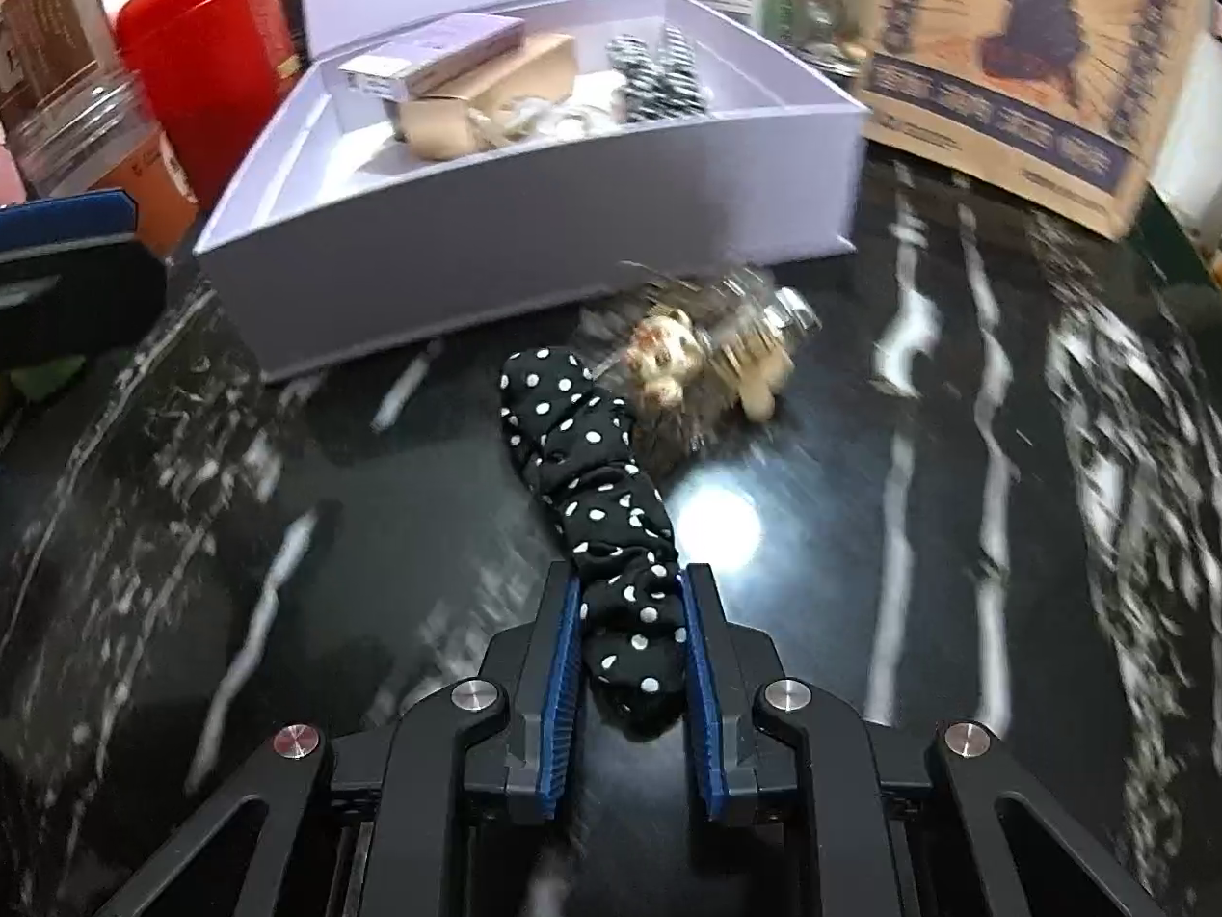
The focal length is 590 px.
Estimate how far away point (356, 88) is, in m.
0.236
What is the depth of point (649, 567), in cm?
11.0
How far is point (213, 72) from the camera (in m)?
0.218
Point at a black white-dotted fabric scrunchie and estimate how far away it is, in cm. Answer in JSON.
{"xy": [565, 428], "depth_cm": 13.8}
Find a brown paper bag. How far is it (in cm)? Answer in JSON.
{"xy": [1063, 45], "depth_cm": 16.7}
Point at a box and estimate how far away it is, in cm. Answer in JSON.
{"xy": [437, 127], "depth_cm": 24.6}
